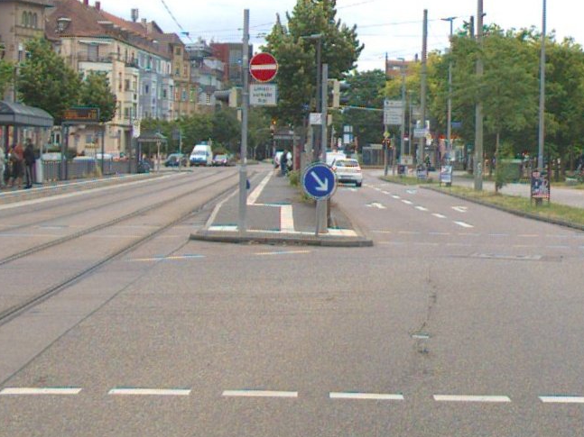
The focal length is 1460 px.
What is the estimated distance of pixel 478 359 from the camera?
11.7 metres

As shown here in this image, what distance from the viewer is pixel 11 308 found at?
15454mm

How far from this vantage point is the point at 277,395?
963 centimetres

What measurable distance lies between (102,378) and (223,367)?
109 centimetres

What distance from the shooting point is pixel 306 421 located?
8.64 metres

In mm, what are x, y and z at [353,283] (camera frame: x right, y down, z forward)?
(805, 810, 19064)

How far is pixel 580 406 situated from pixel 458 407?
31.4 inches

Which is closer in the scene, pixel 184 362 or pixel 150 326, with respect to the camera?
pixel 184 362

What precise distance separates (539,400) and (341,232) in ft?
73.8

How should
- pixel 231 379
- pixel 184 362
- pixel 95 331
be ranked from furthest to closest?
1. pixel 95 331
2. pixel 184 362
3. pixel 231 379

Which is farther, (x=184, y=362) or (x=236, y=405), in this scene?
(x=184, y=362)

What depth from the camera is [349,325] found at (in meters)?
13.9

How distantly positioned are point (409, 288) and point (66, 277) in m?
4.51

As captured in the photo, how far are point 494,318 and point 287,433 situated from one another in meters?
6.95

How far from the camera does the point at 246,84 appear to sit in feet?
102

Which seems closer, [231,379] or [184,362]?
[231,379]

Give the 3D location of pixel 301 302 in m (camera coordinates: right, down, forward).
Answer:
(0.11, 0.89, 16.33)

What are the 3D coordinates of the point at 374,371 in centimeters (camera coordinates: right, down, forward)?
(61, 108, 1086)

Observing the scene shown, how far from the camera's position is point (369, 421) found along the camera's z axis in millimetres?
8725

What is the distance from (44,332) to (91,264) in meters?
9.01

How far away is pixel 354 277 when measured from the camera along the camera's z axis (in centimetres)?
1998

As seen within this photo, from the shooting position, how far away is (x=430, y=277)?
67.1 feet

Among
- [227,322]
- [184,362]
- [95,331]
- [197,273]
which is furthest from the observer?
[197,273]
